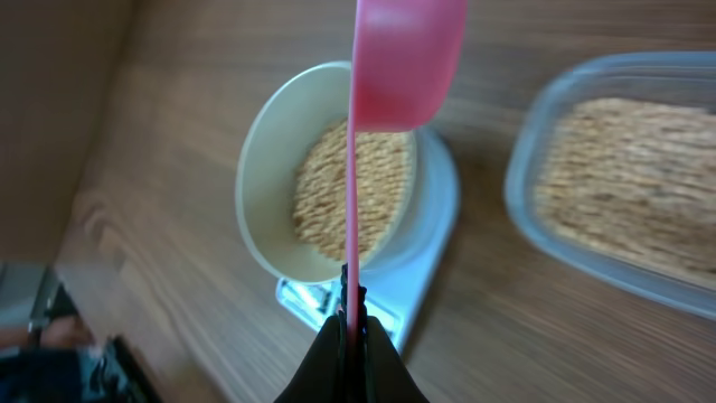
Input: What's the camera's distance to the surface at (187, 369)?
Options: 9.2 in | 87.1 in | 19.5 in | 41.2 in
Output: 19.5 in
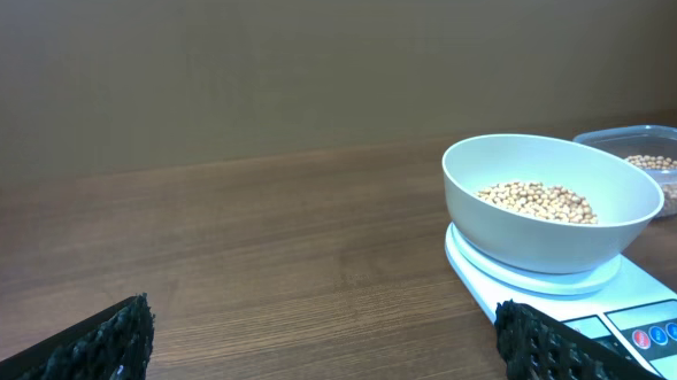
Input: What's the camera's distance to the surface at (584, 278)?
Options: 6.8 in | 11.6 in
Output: 11.6 in
